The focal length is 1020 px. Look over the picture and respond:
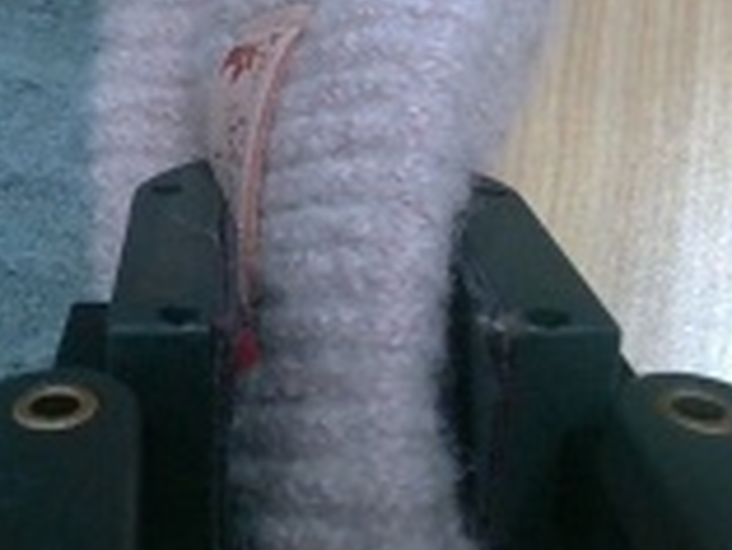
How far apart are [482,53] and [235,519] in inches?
1.93

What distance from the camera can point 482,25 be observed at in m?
0.10

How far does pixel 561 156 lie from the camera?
136 mm

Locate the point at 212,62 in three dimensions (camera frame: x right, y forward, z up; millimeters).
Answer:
(-17, 107, 23)

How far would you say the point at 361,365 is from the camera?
8.6cm

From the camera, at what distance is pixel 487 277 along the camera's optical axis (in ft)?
0.27

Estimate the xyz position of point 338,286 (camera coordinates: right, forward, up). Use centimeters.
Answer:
(-0.3, 8.9, -0.1)

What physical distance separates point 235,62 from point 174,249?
0.092 ft

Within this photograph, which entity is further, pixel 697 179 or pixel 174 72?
pixel 697 179

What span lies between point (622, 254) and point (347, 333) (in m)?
0.05

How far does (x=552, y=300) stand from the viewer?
0.08 meters

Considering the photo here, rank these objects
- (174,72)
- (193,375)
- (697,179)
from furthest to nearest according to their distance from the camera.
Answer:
1. (697,179)
2. (174,72)
3. (193,375)

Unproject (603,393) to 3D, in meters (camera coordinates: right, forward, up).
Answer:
(0.017, 0.078, -0.009)

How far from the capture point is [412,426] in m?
0.08

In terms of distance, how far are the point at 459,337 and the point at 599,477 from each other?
1.6cm

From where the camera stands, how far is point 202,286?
79mm

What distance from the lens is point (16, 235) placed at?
0.369ft

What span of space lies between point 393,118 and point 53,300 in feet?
0.14

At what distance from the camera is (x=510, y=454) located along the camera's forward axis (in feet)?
0.26

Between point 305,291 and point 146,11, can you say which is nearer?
point 305,291

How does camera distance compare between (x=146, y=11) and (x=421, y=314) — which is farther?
(x=146, y=11)

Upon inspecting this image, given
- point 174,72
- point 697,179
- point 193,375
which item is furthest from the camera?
point 697,179

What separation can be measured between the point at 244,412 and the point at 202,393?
0.59 inches
